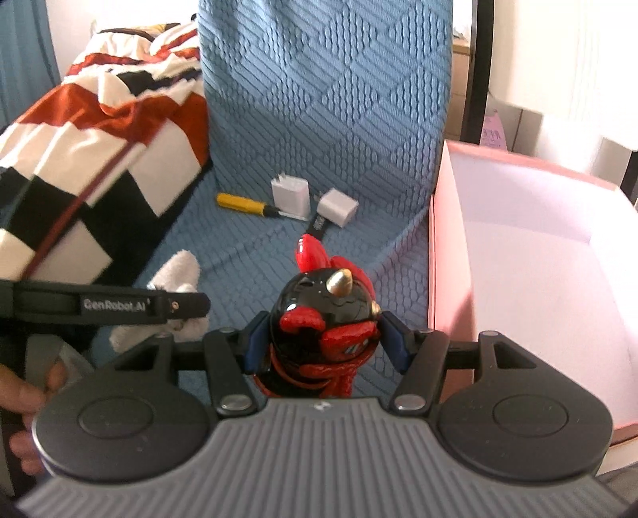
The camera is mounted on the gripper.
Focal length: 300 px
(1) Turn the photo upside down with a half-turn. Is the yellow-handled screwdriver at (241, 204) then to the left or right of the smaller white cube charger at (339, 207)?
Solution: Right.
(2) Moving the center of a region of interest from the smaller white cube charger at (339, 207) over to the yellow-handled screwdriver at (241, 204), is the horizontal move to the right or left?
Solution: Left.
